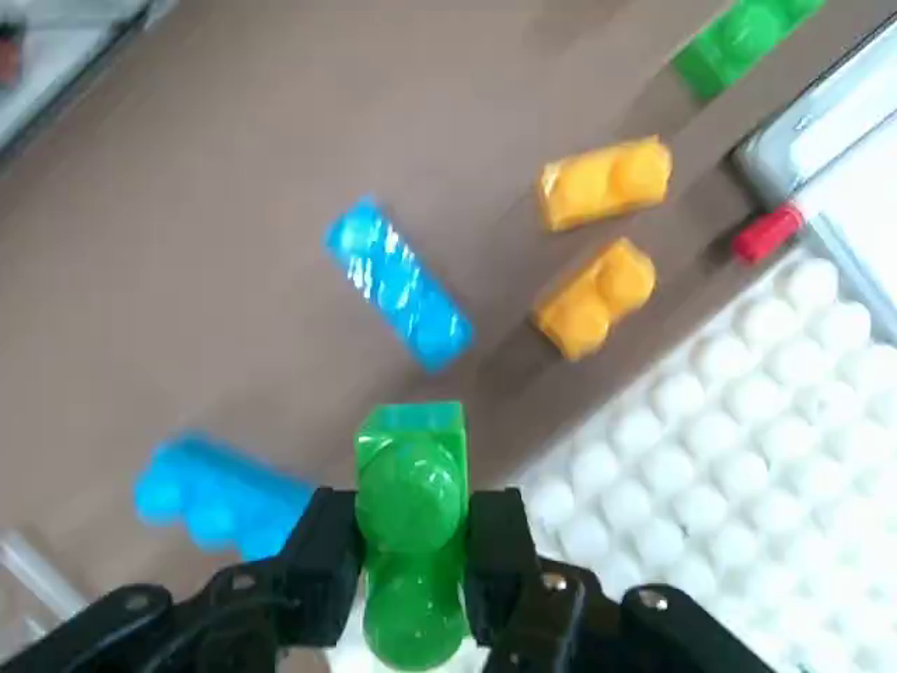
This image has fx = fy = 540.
Horizontal move in the image needed to bring the green block located at [751, 28] to the blue block located at [366, 244]: left.
The move from the blue block located at [366, 244] to the white baseplate located at [733, 480] in camera left/right, up/down and forward/back is 207 mm right, 130 mm down and 37 mm forward.
Sliding the blue block located at [366, 244] over to the green block located at [751, 28] would move it in the image in this vertical direction: up.
